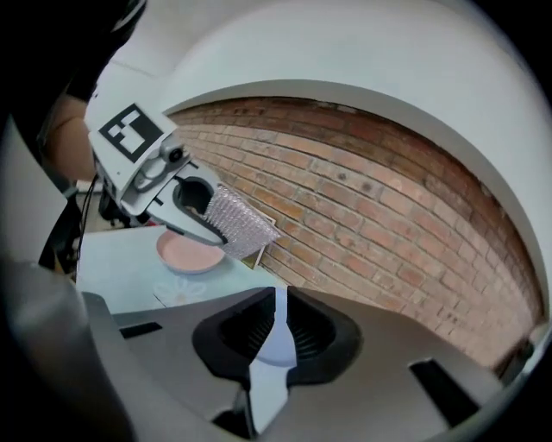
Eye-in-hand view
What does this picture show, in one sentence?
A wide-angle view from a gripper shows another robot arm holding a silvery wrapped item near a table, with a brick wall behind it.

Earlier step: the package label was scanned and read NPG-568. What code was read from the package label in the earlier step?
NPG-568

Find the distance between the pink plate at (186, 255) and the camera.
0.406 metres

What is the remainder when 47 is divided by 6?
The remainder is 5.

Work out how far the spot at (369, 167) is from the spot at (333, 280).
0.391 metres

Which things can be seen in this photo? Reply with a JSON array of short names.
["robot arm with gripper", "black and white square marker", "silvery wrapped item", "pink plate", "table", "brick wall", "camera's own gripper"]

